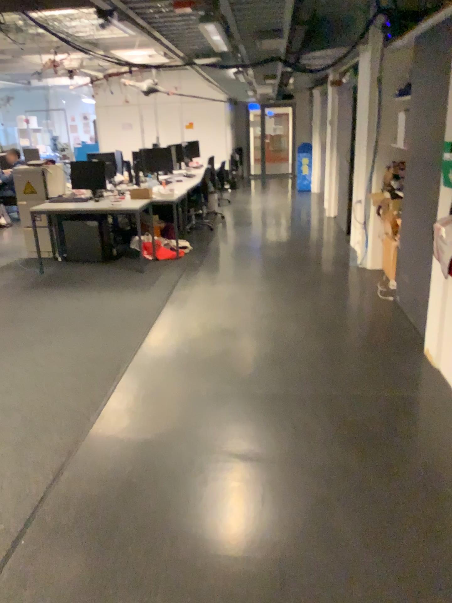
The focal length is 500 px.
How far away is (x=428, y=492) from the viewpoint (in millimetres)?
2078

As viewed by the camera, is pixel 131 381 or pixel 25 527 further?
pixel 131 381

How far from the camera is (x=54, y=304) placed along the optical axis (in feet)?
14.9

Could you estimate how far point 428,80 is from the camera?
3215 millimetres

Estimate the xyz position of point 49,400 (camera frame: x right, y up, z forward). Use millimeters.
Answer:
(-1023, -614, 2900)

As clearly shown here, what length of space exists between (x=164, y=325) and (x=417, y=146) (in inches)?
88.7

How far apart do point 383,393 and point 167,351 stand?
1.48 meters

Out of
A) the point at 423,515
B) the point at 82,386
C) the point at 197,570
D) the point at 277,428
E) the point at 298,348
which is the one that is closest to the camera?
the point at 197,570

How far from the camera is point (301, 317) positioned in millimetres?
3994

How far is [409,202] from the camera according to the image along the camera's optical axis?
3.59 meters

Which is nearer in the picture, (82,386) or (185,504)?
(185,504)

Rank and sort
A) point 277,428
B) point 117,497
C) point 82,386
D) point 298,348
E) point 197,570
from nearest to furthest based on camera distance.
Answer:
point 197,570, point 117,497, point 277,428, point 82,386, point 298,348

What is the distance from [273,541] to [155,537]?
1.47ft

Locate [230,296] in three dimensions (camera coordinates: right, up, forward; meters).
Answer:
(0.05, -0.02, 4.52)

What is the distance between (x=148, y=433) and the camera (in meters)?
2.57

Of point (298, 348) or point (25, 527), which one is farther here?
point (298, 348)

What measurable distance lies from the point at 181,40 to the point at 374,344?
291 cm

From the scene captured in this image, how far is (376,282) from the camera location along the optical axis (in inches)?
190

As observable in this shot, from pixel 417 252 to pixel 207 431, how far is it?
2.09 metres

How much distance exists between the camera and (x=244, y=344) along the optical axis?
3.57 m

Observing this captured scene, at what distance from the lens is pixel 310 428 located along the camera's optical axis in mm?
2549

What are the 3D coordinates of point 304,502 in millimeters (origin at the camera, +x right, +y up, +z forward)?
(324, -852, 2051)

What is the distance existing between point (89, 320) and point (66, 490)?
209 centimetres
